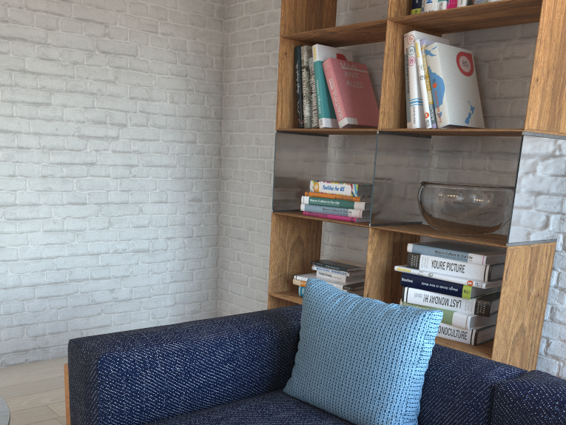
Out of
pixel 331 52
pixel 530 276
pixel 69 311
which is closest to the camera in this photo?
pixel 530 276

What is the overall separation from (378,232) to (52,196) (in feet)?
6.05

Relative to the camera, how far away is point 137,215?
3.96 m

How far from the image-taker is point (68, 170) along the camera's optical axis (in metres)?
3.66

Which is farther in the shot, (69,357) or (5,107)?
(5,107)

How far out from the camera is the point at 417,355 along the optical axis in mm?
1816

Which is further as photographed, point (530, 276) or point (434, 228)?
point (434, 228)

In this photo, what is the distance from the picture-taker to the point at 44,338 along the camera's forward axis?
362 cm

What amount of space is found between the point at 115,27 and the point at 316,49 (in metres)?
1.26

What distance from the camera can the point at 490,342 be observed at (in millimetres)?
2605

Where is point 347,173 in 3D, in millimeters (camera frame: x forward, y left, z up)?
(3511, -340, 197)

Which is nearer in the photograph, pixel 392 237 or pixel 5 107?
pixel 392 237

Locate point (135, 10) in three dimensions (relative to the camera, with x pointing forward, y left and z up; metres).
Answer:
(3.87, 0.82, 1.10)

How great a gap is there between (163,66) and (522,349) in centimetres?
261

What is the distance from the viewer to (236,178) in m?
4.23

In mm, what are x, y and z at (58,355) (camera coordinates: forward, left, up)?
(3675, 1314, -828)

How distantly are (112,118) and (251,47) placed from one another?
37.1 inches

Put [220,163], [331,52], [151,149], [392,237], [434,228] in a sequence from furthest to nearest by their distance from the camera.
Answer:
1. [220,163]
2. [151,149]
3. [331,52]
4. [392,237]
5. [434,228]

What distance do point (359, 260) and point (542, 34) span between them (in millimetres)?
1476

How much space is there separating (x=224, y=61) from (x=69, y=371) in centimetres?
277

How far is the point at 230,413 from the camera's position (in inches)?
76.3

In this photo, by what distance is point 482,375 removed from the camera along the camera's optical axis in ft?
5.87

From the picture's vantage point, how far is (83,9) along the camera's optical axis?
144 inches
